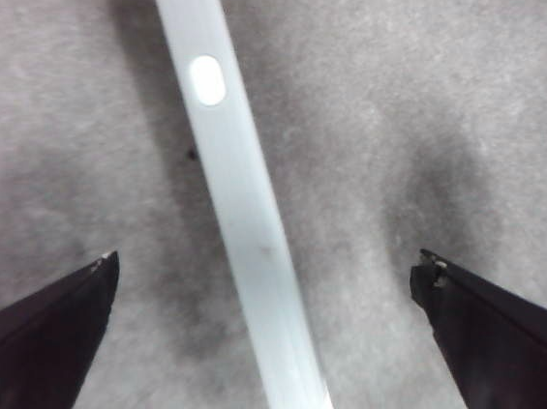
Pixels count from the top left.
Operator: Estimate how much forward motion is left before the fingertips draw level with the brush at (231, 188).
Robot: 3.5cm.
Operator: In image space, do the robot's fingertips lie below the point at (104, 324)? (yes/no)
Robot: No.
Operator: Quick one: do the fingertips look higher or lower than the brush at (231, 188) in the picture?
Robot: Lower.
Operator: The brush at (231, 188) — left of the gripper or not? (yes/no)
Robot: Yes.
